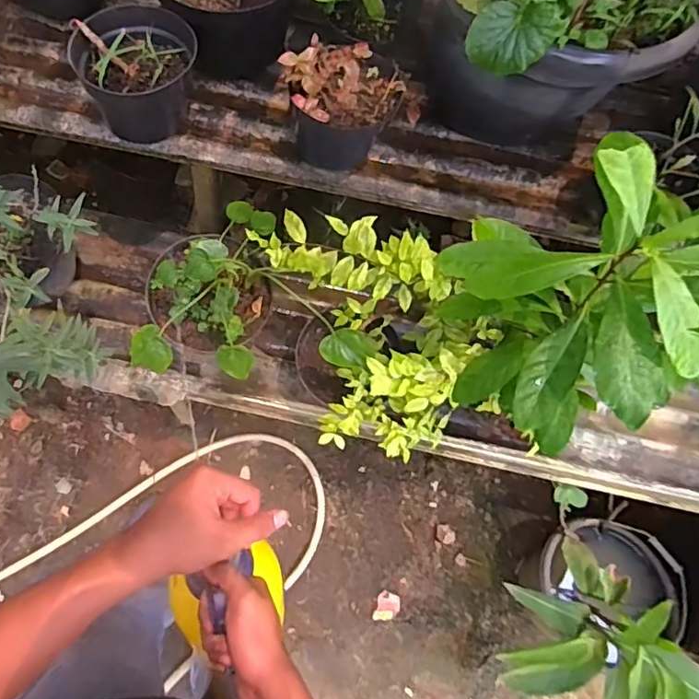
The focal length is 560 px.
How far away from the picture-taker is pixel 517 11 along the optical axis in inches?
26.03

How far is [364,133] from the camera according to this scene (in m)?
0.84

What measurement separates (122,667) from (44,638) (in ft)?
1.10

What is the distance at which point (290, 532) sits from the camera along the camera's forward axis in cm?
148.6

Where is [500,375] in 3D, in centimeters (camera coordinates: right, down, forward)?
(18.8, 2.5, 78.1)

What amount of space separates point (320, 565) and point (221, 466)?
1.119 ft

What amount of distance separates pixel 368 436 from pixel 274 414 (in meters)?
0.26

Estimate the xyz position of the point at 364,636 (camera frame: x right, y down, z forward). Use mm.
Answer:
(14, 663, 1459)

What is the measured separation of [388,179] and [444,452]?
558mm

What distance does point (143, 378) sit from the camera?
104.9 cm

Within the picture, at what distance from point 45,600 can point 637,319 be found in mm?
574

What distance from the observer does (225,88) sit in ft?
3.06

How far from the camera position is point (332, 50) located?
2.707 ft

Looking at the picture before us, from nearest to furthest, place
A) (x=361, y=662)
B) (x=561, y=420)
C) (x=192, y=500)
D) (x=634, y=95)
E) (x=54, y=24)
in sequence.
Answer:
(x=192, y=500) < (x=561, y=420) < (x=54, y=24) < (x=634, y=95) < (x=361, y=662)

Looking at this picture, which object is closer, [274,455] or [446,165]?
[446,165]

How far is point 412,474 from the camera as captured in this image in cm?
158.1

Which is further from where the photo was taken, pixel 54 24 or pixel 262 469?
pixel 262 469

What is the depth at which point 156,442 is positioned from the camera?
1.47 metres

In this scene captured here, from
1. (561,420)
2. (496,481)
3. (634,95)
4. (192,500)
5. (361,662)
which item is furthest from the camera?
(496,481)

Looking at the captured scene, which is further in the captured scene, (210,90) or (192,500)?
(210,90)

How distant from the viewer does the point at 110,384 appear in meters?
1.04

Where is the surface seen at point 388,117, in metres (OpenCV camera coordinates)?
(0.055, -0.359, 0.827)

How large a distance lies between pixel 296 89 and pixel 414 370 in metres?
0.46
